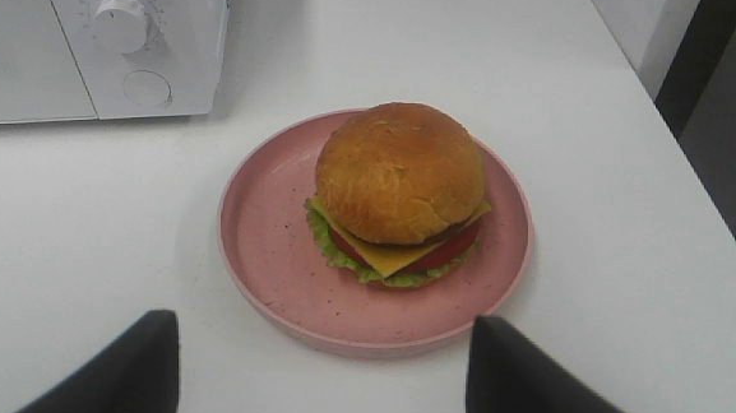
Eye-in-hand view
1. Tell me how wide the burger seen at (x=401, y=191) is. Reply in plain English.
Measured across, the burger seen at (x=401, y=191) comes to 10.3 cm.
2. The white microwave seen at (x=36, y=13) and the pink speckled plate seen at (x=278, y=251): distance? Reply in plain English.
The vector from the white microwave seen at (x=36, y=13) to the pink speckled plate seen at (x=278, y=251) has a length of 22.9 cm.
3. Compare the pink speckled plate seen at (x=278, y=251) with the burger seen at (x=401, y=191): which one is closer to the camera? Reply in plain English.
Comparing how far the pink speckled plate seen at (x=278, y=251) and the burger seen at (x=401, y=191) are from the camera, the nearer is the burger.
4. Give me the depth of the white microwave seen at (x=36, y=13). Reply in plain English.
Relative to the camera, the white microwave seen at (x=36, y=13) sits at a depth of 43.4 cm.
